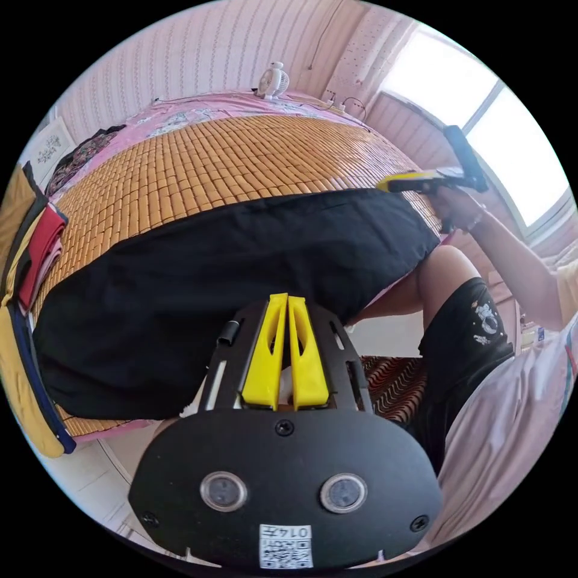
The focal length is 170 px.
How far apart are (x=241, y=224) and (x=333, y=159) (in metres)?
0.498

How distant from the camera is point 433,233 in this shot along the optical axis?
0.496 meters

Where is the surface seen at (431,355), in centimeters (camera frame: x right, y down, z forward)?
(36.6, 15.9, 33.3)

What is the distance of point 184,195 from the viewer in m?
0.317

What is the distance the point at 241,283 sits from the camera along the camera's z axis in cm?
26.7

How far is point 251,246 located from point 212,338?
0.552 ft

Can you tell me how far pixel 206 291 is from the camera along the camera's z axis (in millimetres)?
246

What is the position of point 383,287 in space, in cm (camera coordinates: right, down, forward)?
(20.7, -1.5, 34.5)

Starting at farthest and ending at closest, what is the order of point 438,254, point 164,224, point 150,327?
point 438,254 → point 164,224 → point 150,327

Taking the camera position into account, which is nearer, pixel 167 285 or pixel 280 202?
pixel 167 285

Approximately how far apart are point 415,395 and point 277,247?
468 mm

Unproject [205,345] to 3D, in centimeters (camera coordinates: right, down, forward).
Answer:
(-12.5, 7.5, 22.5)

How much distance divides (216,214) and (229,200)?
64 millimetres

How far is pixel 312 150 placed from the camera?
1.651 feet

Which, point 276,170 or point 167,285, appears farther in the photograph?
point 276,170

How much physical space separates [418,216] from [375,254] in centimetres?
38.8

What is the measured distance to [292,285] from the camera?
0.289 metres

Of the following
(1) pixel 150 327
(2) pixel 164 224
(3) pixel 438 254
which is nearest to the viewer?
(1) pixel 150 327

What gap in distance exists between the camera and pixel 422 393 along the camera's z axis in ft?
0.974

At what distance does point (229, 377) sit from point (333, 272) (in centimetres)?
28.4

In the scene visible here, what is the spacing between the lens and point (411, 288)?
0.506 meters

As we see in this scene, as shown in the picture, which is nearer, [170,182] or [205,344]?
[205,344]

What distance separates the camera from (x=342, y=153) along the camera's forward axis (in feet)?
1.798
